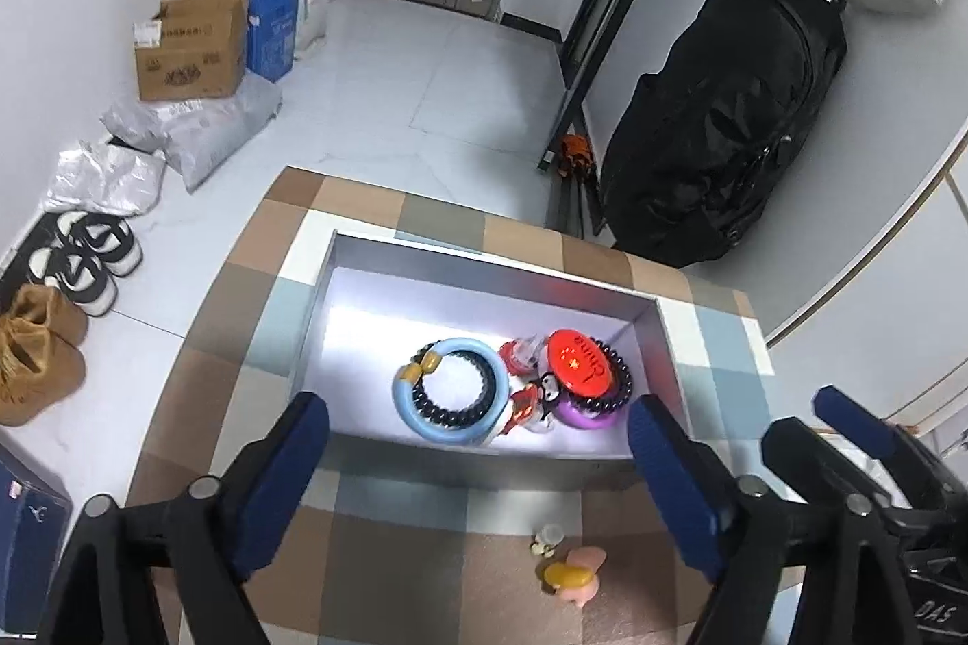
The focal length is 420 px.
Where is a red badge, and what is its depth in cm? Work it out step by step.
Position in the image: (577, 362)
Edges: (552, 333), (604, 394)
Size in the image = √((604 - 552)² + (394 - 333)²) = 80 px
Real size ≈ 4.3 cm
Depth = focal length · real size / size in the image = 420 · 4.3 / 80 = 22.6 cm
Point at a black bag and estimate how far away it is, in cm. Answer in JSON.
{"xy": [710, 131], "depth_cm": 40.4}
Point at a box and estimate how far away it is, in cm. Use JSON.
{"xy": [189, 53], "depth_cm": 66.9}
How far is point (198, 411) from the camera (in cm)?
17.2
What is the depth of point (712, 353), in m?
0.302
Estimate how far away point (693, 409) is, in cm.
26.2
